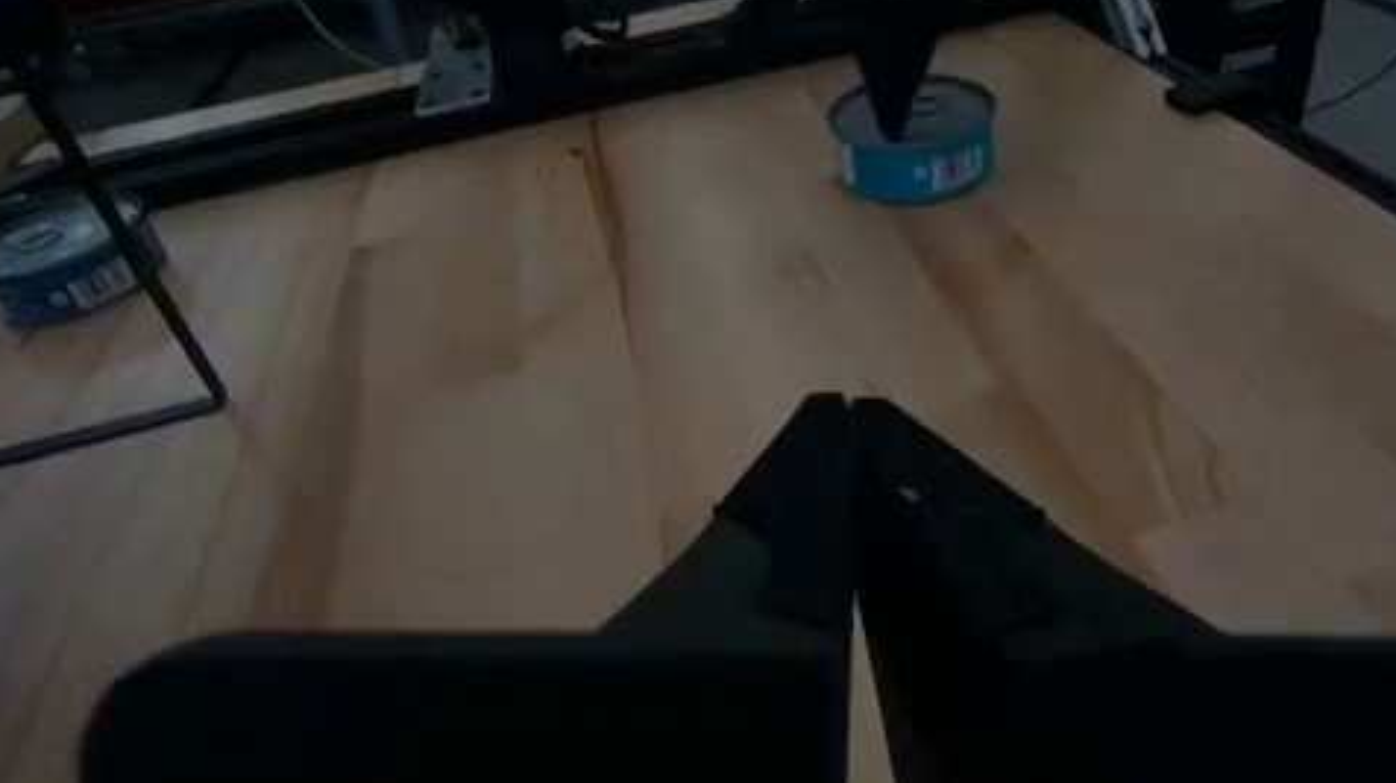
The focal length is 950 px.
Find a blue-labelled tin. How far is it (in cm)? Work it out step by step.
Pixel: (913, 145)
Edge pixels: (840, 155), (995, 127)
Size in the image = √((995 - 840)² + (155 - 127)²) = 158 px
Actual size ≈ 7.8 cm
Depth = focal length · actual size / size in the image = 950 · 7.8 / 158 = 46.9 cm
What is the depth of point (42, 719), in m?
0.285
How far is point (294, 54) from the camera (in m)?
3.143
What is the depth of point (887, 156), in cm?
46.4
